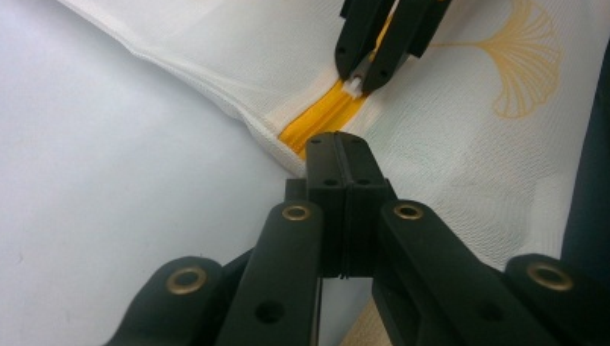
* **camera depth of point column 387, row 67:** 11.6 cm
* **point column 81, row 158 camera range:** 11.8 cm
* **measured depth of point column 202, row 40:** 14.4 cm
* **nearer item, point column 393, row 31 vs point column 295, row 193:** Point column 295, row 193
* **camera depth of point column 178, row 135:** 12.3 cm
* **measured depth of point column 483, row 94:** 13.2 cm
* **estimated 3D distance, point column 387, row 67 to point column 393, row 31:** 1.2 cm
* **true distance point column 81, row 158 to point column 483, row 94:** 15.6 cm
